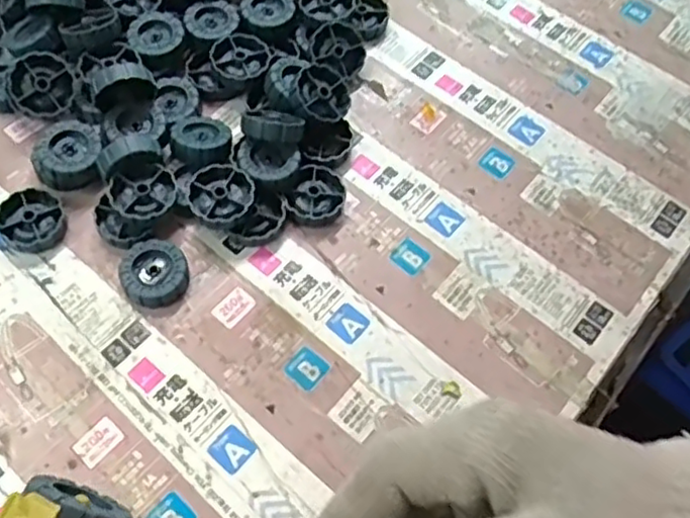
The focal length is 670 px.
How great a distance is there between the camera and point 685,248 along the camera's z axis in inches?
17.00

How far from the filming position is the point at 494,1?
0.52 metres

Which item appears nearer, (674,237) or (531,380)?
(531,380)

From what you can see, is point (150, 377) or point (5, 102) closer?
point (150, 377)

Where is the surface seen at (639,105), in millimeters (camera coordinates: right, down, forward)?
(204, -106, 480)

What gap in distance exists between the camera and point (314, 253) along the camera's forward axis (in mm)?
409

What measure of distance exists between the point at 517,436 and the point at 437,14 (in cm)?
35.4

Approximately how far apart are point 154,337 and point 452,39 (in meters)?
0.31

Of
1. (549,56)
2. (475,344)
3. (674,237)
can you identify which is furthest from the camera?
(549,56)

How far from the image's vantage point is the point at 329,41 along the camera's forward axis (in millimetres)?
459

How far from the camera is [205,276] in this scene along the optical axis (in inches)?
15.57

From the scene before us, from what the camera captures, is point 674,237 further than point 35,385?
Yes

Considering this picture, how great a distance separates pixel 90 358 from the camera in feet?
1.19

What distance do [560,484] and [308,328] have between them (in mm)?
175

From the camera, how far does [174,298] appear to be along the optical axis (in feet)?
1.24

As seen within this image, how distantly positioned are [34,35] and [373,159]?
0.24 metres

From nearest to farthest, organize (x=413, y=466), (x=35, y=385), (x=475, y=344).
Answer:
(x=413, y=466), (x=35, y=385), (x=475, y=344)

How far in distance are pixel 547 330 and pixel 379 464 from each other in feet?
0.58

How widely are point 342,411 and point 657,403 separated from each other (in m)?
0.69

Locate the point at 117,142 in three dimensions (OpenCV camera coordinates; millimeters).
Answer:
(-135, -69, 390)

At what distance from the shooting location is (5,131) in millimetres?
426

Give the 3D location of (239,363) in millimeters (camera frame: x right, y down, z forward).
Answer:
(-59, 58, 372)

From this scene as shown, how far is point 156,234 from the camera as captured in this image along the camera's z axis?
0.40 m
